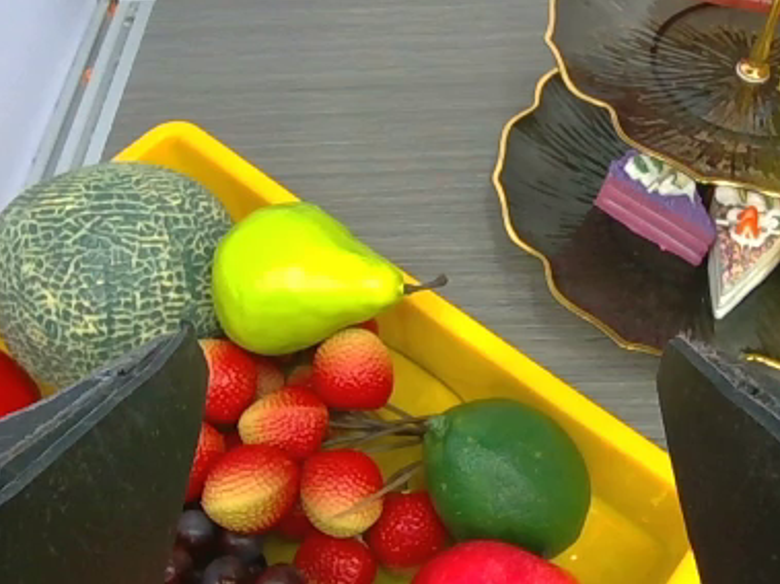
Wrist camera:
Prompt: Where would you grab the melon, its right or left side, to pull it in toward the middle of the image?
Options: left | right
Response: right

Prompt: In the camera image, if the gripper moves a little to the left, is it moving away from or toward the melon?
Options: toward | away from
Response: toward

